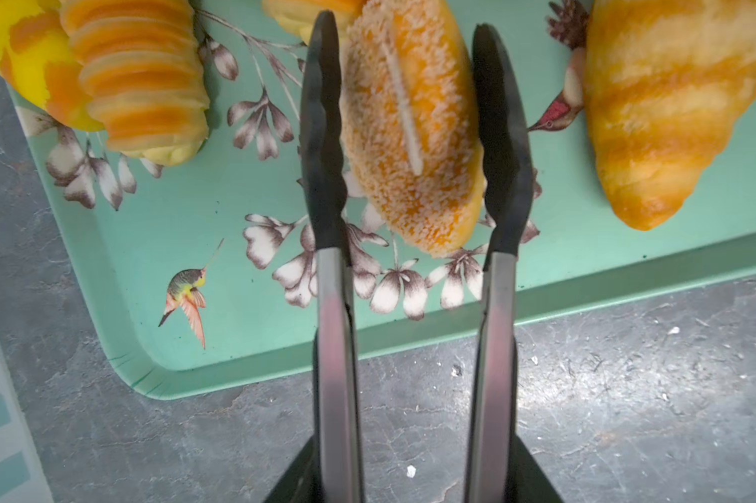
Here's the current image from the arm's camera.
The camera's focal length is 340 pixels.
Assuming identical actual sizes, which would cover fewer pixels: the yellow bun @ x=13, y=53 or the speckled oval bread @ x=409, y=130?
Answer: the yellow bun
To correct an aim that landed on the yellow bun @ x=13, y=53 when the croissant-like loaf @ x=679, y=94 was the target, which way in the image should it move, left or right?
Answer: right
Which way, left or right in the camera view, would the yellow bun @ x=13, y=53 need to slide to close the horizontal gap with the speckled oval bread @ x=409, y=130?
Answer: right
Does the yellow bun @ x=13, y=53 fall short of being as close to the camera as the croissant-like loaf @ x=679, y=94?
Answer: yes
